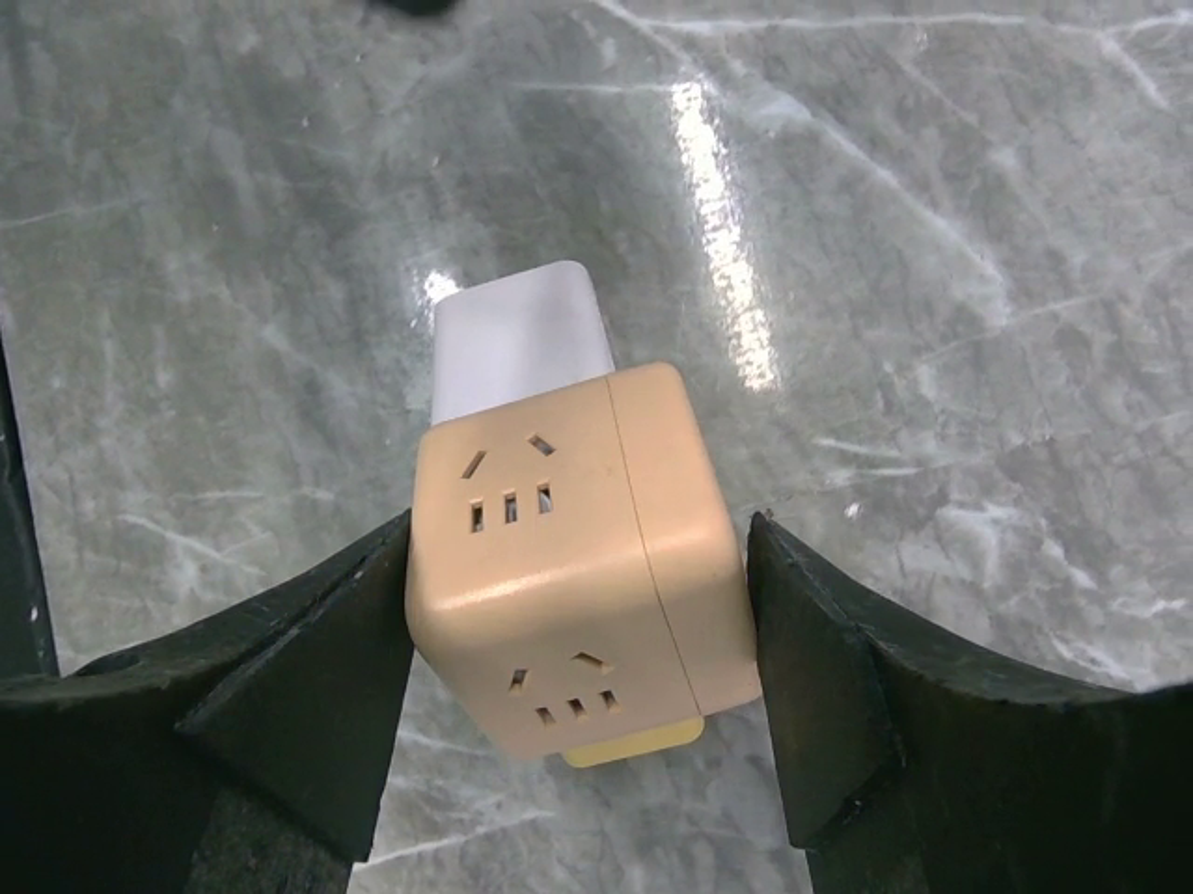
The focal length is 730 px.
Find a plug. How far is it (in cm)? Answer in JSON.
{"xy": [578, 604], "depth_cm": 12.0}
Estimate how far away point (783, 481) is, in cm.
21.4
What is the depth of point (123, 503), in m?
0.23
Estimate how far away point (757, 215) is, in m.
0.22
